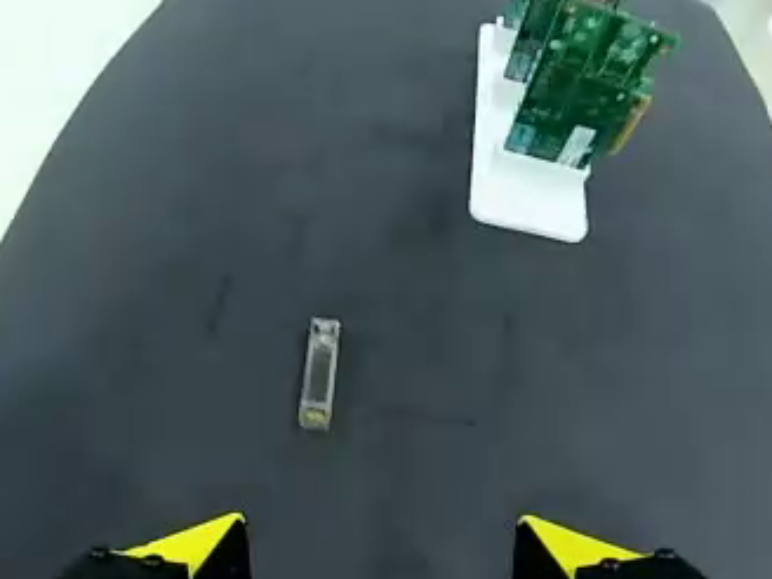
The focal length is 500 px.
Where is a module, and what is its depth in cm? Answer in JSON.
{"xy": [318, 375], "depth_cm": 25.9}
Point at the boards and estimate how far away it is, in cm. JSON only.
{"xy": [580, 50], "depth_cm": 20.6}
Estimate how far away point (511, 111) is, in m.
0.341
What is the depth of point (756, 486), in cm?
26.4
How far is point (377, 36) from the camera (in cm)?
37.4
